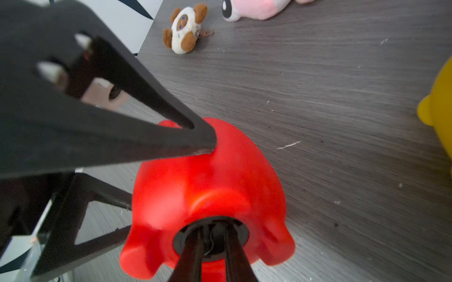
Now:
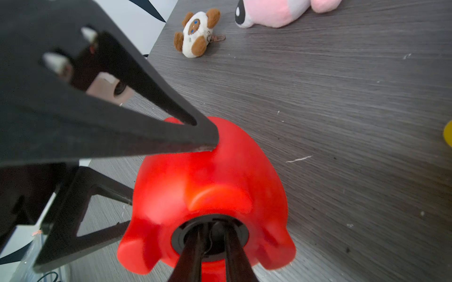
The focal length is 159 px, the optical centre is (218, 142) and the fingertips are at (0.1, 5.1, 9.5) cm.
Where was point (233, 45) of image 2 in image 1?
[222, 40]
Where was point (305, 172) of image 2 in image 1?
[295, 157]
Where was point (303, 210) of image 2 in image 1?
[294, 192]
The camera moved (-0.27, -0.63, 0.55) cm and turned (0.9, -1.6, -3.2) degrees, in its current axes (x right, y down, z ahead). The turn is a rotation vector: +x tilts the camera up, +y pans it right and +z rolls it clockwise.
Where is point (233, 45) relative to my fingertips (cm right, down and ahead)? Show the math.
Match in image 1: (222, 40)
Lens distortion: small
Without the rotation = (222, 40) rotated by (-0.9, 1.6, 3.2) degrees = (232, 44)
Parallax in x = 232 - 233 = -1 px, too small to triangulate
Estimated depth ≈ 26.2 cm
Right of the camera ≈ 2.5 cm
Down from the camera ≈ -14.9 cm
Offset = (right, down, depth) - fingertips = (2.5, -14.9, 26.2) - (0.1, 5.1, 9.5) = (2.4, -20.0, 16.7) cm
Would the fingertips close on that exact spot? no
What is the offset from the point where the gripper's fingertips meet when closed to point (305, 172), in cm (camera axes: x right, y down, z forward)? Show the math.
Match in image 1: (295, 157)
Lens distortion: small
Without the rotation = (295, 157) rotated by (-0.9, 1.6, 3.2) degrees = (300, 164)
Parallax in y = 164 - 172 = -8 px, too small to triangulate
Estimated depth ≈ 15.3 cm
Right of the camera = (x - centre x) * depth / focal length = (305 - 218) * 15.3 / 159 = 8.4 cm
Down from the camera = (y - centre y) * depth / focal length = (172 - 142) * 15.3 / 159 = 2.9 cm
Offset = (right, down, depth) - fingertips = (8.4, 2.9, 15.3) - (0.1, 5.1, 9.5) = (8.3, -2.2, 5.8) cm
Would the fingertips close on that exact spot? no
